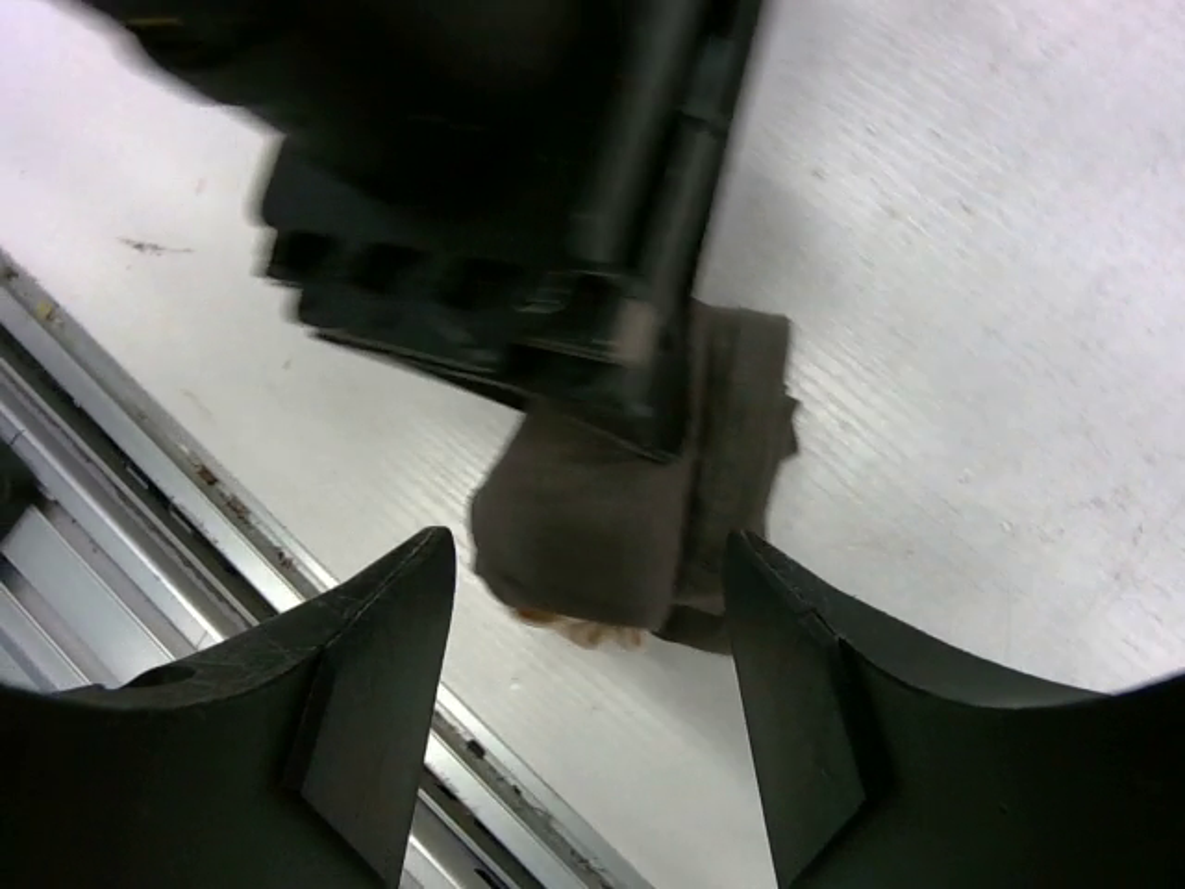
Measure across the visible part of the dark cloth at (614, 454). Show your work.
Physical size ≈ 7.0 cm
Endpoints: (515, 433), (772, 489)
Apparent size = √((772 - 515)² + (489 - 433)²) = 263 px
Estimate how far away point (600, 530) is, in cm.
16.7
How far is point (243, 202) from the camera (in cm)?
24.8
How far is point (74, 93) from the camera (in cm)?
26.5
